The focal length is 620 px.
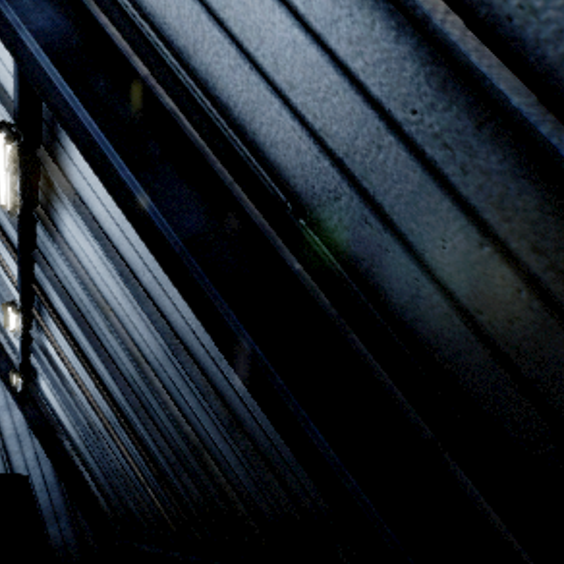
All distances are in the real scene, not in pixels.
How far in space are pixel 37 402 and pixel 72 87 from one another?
53.9 ft

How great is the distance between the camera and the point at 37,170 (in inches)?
254

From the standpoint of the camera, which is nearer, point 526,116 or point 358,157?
point 526,116

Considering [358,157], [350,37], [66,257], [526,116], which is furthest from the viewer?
[66,257]

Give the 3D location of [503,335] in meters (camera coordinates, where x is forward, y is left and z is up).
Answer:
(2.85, -0.90, -0.21)

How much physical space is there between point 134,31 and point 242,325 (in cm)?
194

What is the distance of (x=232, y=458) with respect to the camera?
258 inches

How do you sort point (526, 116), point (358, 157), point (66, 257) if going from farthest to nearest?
point (66, 257)
point (358, 157)
point (526, 116)

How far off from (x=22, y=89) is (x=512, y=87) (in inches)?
168

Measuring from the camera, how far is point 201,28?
3147 millimetres

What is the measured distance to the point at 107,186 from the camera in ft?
12.0

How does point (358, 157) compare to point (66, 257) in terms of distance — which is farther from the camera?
point (66, 257)

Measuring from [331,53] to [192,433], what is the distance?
5.40 m

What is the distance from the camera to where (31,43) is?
3516mm

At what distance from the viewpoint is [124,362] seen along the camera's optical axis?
7.96m

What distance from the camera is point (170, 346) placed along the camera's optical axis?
5914 millimetres

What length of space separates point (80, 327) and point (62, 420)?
8.43 m

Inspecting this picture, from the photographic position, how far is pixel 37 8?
375 cm

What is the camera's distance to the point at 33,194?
272 inches

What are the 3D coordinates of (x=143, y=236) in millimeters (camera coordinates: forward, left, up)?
(3628, 843, 274)

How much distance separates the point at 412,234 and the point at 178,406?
15.9ft

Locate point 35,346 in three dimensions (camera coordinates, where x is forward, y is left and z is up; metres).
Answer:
(13.32, 5.53, -1.45)
